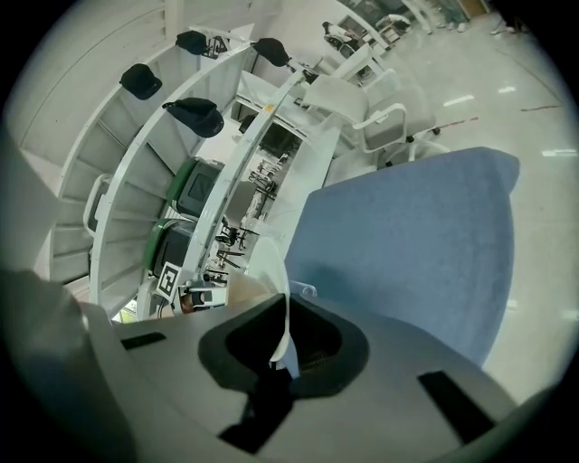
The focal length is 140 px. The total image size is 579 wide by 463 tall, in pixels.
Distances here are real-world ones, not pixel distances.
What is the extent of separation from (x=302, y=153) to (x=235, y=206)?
79.5cm

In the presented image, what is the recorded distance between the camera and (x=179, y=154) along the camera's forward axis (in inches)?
28.59

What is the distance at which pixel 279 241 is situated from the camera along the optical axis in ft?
2.267

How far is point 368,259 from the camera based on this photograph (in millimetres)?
273

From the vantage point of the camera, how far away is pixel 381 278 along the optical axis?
0.232m

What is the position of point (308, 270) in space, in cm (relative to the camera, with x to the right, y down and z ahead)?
(6.5, 13.4, 43.7)

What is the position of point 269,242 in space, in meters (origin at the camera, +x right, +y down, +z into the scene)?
(-0.023, 0.015, 0.153)

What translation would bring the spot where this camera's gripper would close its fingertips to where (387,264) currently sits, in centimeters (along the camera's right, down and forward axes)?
(20.0, 1.5, 12.5)

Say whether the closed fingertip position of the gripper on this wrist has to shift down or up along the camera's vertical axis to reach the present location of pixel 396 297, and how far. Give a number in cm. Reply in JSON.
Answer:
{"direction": "down", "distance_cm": 6.6}

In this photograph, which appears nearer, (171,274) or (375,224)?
(171,274)

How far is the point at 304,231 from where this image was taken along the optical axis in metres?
0.549

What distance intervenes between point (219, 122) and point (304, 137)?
1229 millimetres

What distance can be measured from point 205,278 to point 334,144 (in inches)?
36.70

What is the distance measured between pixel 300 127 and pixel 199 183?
4.108ft

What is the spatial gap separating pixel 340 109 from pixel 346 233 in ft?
2.507

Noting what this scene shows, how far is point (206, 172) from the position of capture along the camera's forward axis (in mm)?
583

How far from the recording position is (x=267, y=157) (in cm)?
316.8

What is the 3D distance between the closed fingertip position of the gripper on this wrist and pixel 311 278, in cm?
33.1

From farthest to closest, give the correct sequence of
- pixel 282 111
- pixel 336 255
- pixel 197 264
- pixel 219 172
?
pixel 282 111, pixel 219 172, pixel 197 264, pixel 336 255

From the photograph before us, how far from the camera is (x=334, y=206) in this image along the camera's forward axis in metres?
0.443

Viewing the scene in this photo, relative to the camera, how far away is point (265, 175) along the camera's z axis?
3.616 meters

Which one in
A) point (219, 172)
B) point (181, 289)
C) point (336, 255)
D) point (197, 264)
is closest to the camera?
point (181, 289)

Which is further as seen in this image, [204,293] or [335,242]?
[335,242]

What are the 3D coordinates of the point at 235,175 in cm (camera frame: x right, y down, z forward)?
(-21.9, -22.1, 52.0)

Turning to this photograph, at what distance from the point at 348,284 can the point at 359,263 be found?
0.055 metres

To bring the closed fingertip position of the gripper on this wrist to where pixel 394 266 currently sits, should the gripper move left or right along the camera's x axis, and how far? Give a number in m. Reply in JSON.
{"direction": "right", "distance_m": 0.206}

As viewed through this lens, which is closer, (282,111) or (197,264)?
(197,264)
